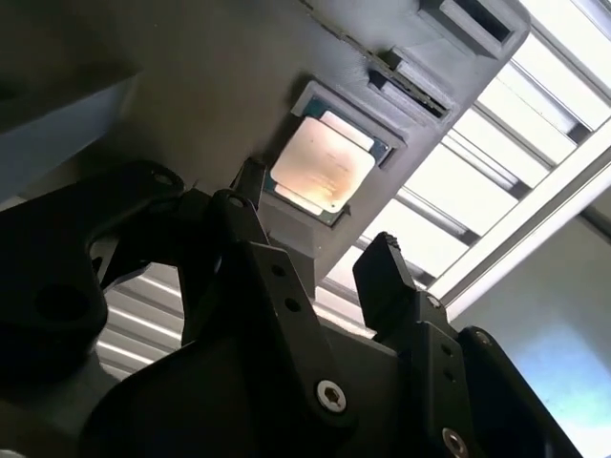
- Of the two, point (179, 212) and point (190, 148), which is closest to the camera?
- Point (179, 212).
- Which has the larger depth value, point (161, 47) or point (444, 415)?
- Point (161, 47).
- I want the one farther from the camera, point (476, 383) or point (348, 76).
- Point (348, 76).
- Depth reading at point (115, 212)?
- 84 mm.
- Point (115, 212) from point (444, 415), distance?
- 80 mm.
